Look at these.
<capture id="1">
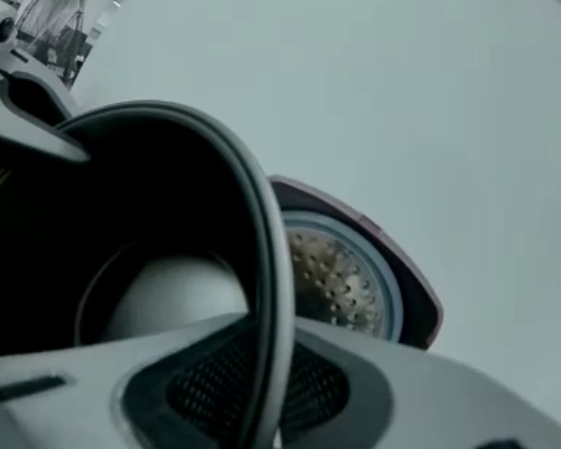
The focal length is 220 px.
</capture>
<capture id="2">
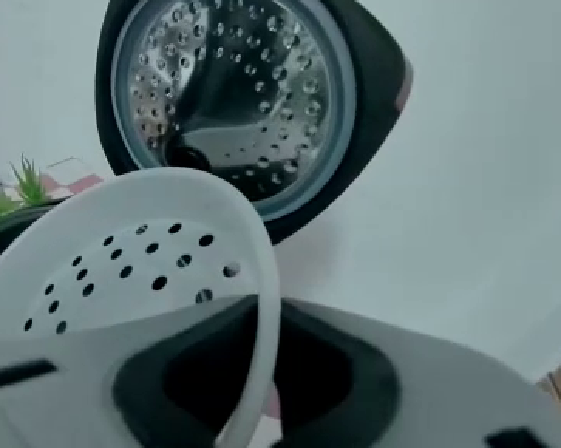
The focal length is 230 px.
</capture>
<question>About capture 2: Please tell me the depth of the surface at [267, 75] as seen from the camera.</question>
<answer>15.3 centimeters</answer>
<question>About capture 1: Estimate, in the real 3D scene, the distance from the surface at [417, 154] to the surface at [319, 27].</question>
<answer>37.5 centimeters</answer>
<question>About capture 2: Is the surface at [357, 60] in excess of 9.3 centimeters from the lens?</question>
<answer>yes</answer>
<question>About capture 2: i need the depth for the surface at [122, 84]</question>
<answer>17.5 centimeters</answer>
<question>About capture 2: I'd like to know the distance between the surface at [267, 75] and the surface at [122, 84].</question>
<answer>15.0 centimeters</answer>
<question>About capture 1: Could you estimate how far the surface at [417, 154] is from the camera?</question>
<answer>35.6 centimeters</answer>
